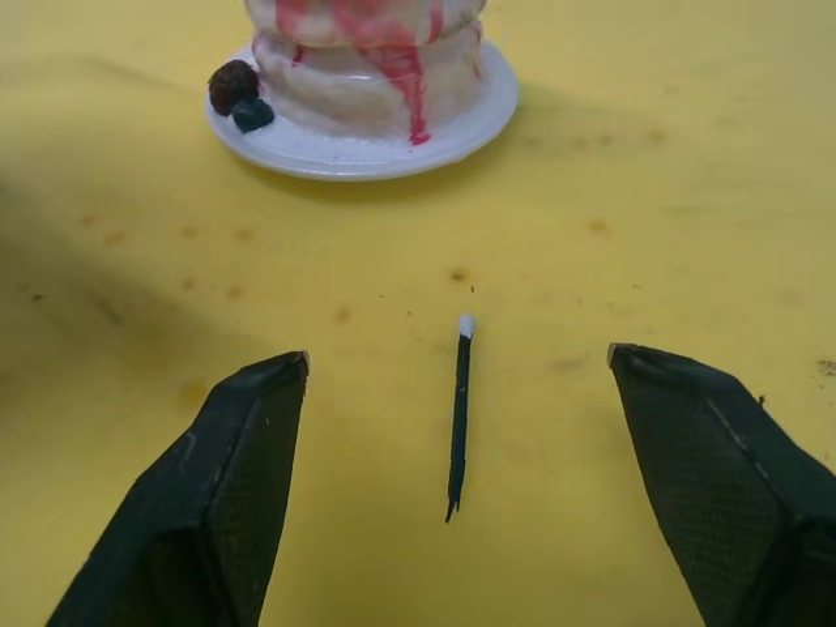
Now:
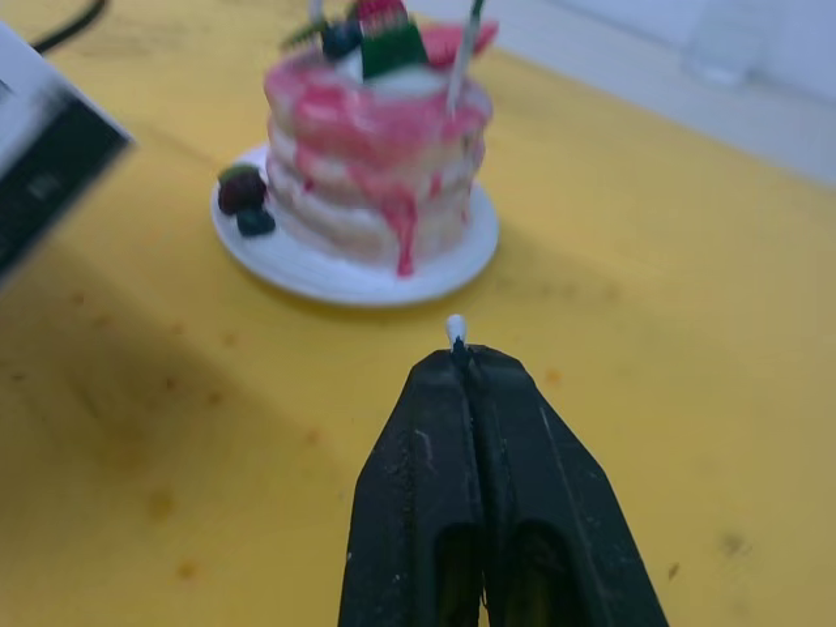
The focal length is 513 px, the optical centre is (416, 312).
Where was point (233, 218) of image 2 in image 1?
[229, 116]
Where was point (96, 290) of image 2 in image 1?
[103, 210]
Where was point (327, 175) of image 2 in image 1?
[314, 32]
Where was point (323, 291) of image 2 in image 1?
[333, 171]
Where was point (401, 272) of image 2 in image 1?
[415, 139]
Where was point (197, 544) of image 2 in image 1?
hidden
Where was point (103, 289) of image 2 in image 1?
[110, 208]
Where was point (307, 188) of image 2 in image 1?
[297, 60]
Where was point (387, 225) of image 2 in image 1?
[390, 83]
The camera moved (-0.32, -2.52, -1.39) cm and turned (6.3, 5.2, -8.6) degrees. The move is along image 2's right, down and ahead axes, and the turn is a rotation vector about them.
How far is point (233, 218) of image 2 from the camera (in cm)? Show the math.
Same point in image 1: (229, 116)
Lens distortion: small
Corrected for the turn = (229, 116) rotated by (-6.3, -5.2, 8.6) degrees = (211, 144)
Disparity in y = 144 − 218 = -74 px
Pixels from centre = 144 − 312 = -168 px
Depth = (focal length × move down − pixels from centre × move ahead) ÷ disparity = (513 × (-2.52) − (-168) × (-1.39)) ÷ (-74) = (-1292.76 − 233.52) ÷ (-74) = -1526.28 ÷ (-74) = 20.6 cm
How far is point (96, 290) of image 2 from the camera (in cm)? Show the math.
Same point in image 1: (103, 210)
Lens distortion: small
Corrected for the turn = (103, 210) rotated by (-6.3, -5.2, 8.6) degrees = (59, 212)
Disparity in y = 212 − 290 = -78 px
Pixels from centre = 212 − 312 = -100 px
Depth = (focal length × move down − pixels from centre × move ahead) ÷ disparity = (513 × (-2.52) − (-100) × (-1.39)) ÷ (-78) = (-1292.76 − 139) ÷ (-78) = -1431.76 ÷ (-78) = 18.4 cm
